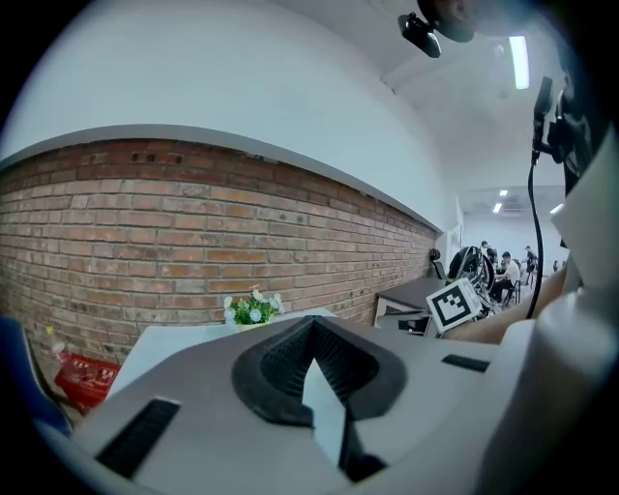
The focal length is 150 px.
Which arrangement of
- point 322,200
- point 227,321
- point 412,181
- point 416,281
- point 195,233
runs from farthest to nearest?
point 416,281 → point 412,181 → point 322,200 → point 195,233 → point 227,321

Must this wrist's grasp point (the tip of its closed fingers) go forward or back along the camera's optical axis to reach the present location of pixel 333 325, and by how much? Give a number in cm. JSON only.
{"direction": "back", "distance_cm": 1.8}

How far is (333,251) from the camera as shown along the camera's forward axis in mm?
770

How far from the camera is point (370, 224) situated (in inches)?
36.77

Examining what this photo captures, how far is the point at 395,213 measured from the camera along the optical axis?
1.113m

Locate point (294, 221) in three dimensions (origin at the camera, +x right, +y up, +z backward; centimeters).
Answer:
(-6.5, 11.0, -64.5)

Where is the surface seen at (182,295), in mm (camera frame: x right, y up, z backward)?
(-460, -178, -417)

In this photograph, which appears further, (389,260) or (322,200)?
(389,260)

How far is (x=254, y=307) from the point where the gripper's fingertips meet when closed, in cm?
36.1

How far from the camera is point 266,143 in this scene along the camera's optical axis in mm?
427

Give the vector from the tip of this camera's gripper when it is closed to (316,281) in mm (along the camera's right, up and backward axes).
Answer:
(31, -126, -613)

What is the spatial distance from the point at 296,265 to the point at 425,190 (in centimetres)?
149.6

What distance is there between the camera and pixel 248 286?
1.803 ft

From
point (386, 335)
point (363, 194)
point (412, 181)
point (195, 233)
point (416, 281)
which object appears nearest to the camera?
point (386, 335)

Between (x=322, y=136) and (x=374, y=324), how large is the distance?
1.273 metres

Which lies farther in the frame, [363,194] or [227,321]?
[363,194]

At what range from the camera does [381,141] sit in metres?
0.770

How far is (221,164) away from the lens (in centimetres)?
46.7

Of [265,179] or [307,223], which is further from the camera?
[307,223]

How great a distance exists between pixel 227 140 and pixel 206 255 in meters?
0.412

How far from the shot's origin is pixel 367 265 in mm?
931

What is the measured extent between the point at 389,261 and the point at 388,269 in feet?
0.208

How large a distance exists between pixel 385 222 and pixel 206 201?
111.6 centimetres

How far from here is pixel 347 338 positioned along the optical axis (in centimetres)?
7.4

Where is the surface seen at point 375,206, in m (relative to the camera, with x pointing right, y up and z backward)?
(0.470, 0.283, -0.959)

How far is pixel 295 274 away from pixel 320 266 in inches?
5.62

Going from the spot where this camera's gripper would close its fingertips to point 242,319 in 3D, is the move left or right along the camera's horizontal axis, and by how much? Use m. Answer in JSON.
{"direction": "left", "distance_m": 0.206}
